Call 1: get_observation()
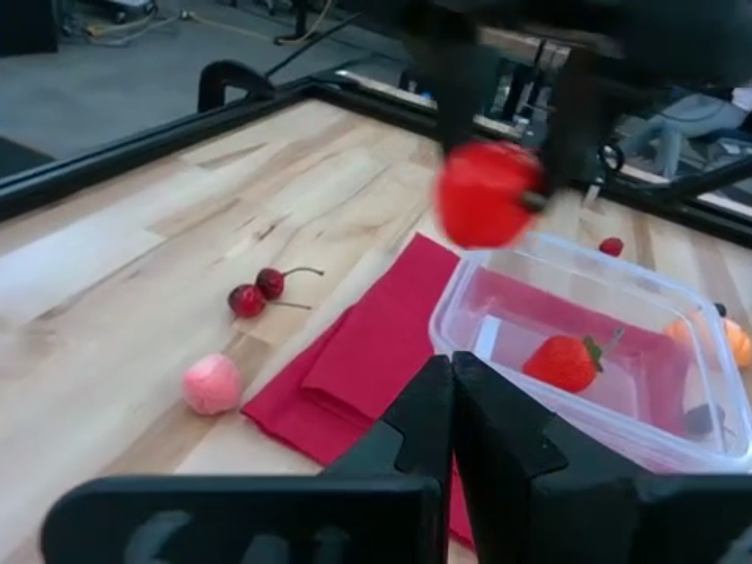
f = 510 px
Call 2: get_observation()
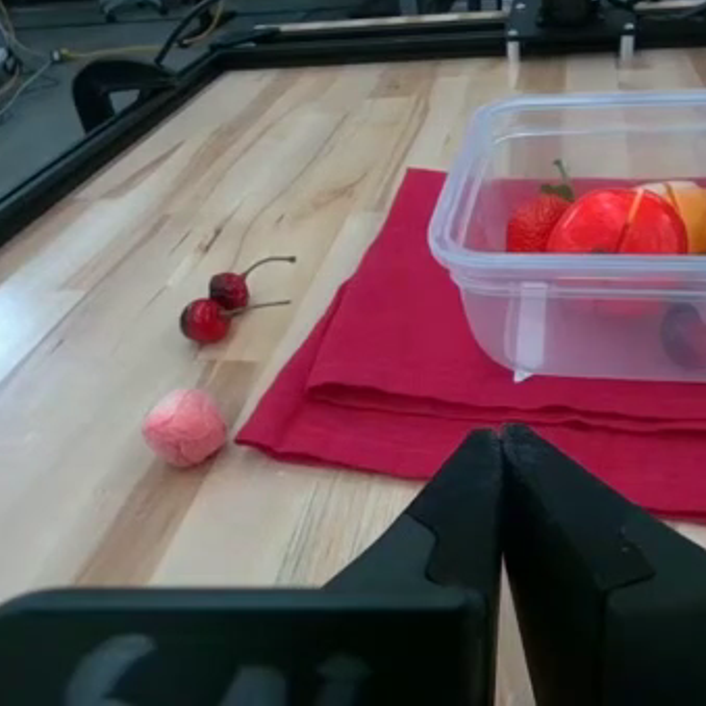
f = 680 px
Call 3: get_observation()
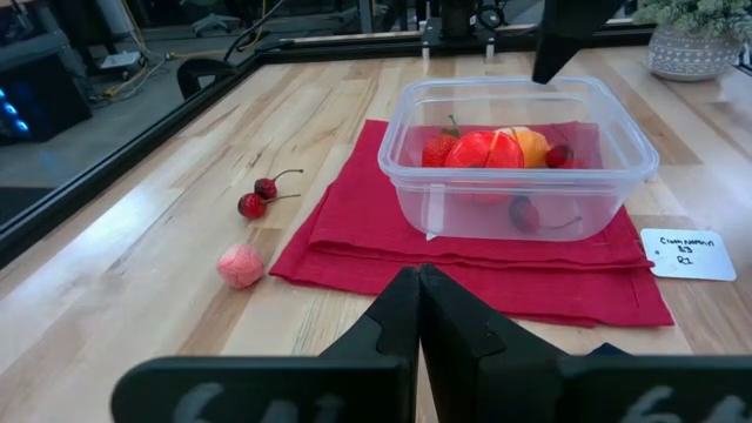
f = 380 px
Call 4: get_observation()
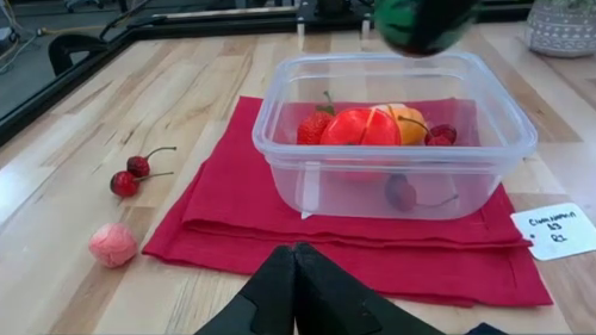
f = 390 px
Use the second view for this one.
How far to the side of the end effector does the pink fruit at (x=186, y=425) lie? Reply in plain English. It's 10.7 centimetres to the left.
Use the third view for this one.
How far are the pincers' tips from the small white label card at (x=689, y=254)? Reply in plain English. The gap is 25.0 centimetres.
